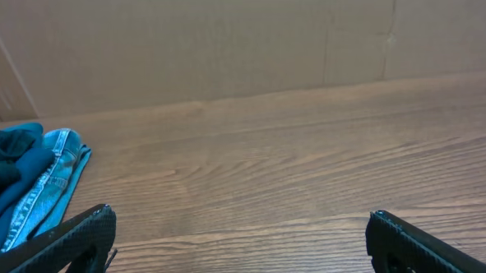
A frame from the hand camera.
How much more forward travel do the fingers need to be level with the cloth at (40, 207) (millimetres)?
about 167 millimetres

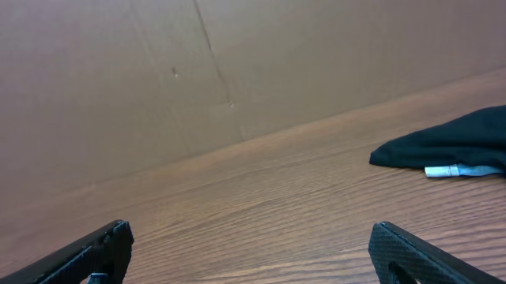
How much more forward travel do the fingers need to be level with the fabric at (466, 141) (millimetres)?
about 229 millimetres

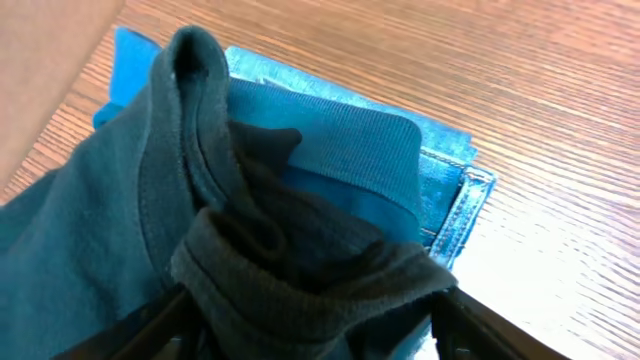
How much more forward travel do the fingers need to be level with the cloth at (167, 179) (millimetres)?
about 12 millimetres

